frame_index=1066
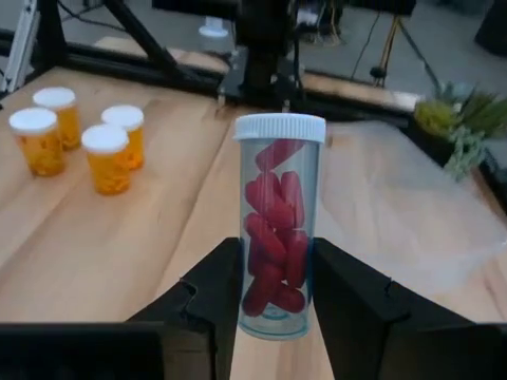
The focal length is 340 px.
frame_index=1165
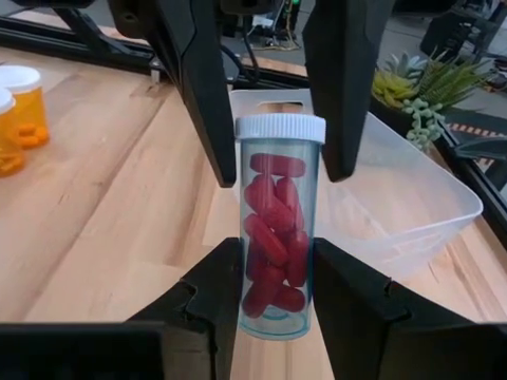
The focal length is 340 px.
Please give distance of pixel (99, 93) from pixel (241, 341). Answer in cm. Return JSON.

{"estimate_cm": 36.7}

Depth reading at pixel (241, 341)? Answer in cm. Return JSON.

{"estimate_cm": 22.1}

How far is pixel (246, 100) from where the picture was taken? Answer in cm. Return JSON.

{"estimate_cm": 32.7}

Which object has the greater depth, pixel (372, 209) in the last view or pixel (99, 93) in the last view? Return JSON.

{"estimate": "pixel (99, 93) in the last view"}

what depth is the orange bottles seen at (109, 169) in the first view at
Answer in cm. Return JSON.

{"estimate_cm": 35.8}

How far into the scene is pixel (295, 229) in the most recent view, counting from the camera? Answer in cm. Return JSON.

{"estimate_cm": 9.7}

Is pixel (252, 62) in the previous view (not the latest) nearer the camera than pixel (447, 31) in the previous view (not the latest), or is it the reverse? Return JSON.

{"estimate": "pixel (252, 62) in the previous view (not the latest)"}

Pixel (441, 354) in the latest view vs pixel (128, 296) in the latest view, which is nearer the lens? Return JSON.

{"estimate": "pixel (441, 354) in the latest view"}

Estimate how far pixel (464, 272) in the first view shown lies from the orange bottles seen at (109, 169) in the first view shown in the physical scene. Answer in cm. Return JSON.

{"estimate_cm": 36.0}

